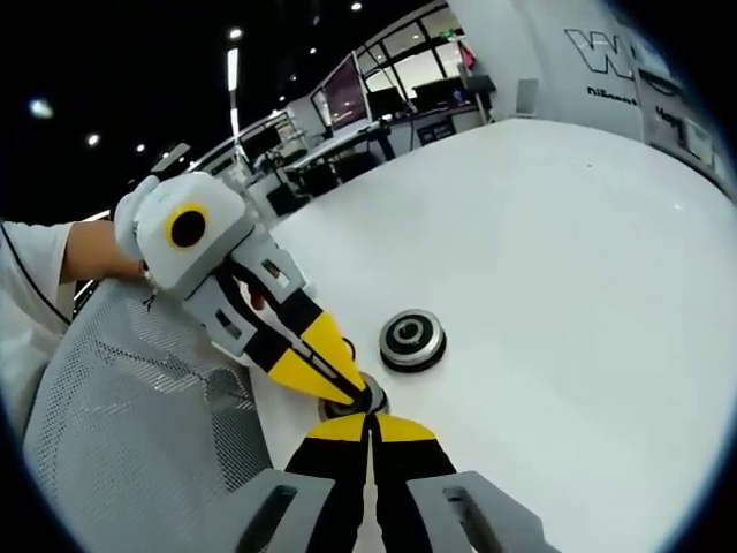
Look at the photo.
Q1. Compute the depth of the spot at <361, 97> in camera coordinates.
[a] 49 centimeters
[b] 27 centimeters
A1. [a] 49 centimeters

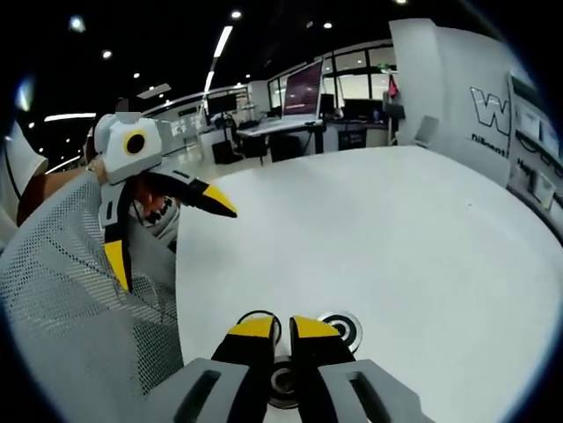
Q2. Compute the depth of the spot at <367, 233> in camera coordinates.
[a] 53 centimeters
[b] 24 centimeters
A2. [b] 24 centimeters

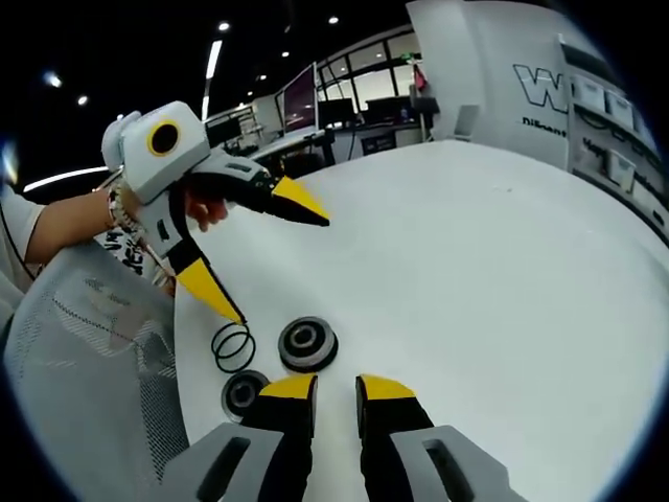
Q3. Compute the depth of the spot at <212, 177> in camera coordinates.
[a] 15 centimeters
[b] 6 centimeters
[c] 9 centimeters
A3. [a] 15 centimeters

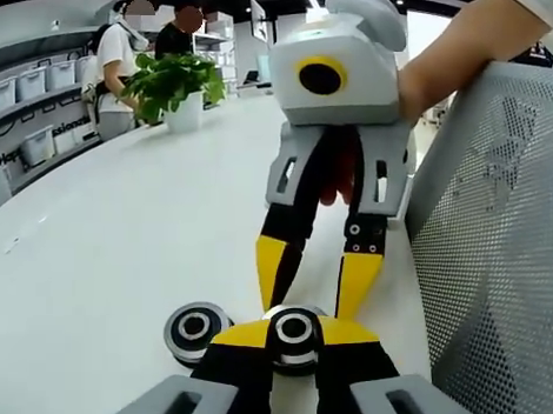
Q4. Compute the depth of the spot at <313, 146> in camera coordinates.
[a] 16 centimeters
[b] 31 centimeters
A4. [a] 16 centimeters

